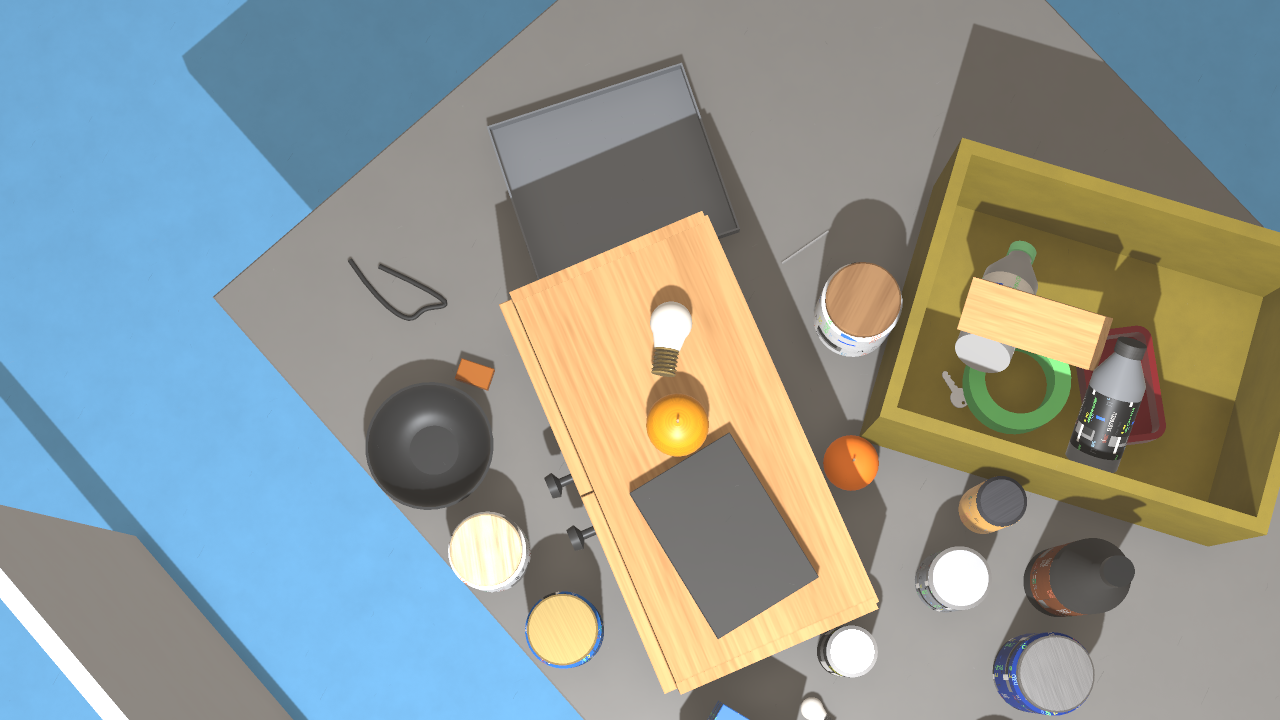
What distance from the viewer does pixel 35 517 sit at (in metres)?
2.512

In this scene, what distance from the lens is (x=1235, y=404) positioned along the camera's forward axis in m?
2.274

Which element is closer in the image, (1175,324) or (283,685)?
(1175,324)

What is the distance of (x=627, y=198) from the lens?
2319mm

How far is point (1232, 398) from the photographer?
228.1cm

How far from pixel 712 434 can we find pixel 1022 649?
39.2cm

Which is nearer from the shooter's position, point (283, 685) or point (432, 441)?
point (432, 441)

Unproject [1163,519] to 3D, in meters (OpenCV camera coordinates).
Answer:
(0.549, 0.167, 2.161)

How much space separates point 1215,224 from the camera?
6.852ft

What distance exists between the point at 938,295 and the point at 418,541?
3.379 feet

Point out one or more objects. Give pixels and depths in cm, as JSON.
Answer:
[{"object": "jar", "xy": [857, 309], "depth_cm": 216.5}]

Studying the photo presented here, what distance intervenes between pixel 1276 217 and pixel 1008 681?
1.223 meters

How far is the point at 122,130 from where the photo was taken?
3109 mm

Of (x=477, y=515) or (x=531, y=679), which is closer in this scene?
(x=477, y=515)

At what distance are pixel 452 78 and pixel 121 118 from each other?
0.503 metres

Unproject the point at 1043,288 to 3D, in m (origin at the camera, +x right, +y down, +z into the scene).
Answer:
(0.451, -0.080, 2.301)

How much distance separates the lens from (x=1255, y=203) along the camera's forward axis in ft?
10.104

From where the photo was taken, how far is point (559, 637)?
6.935ft
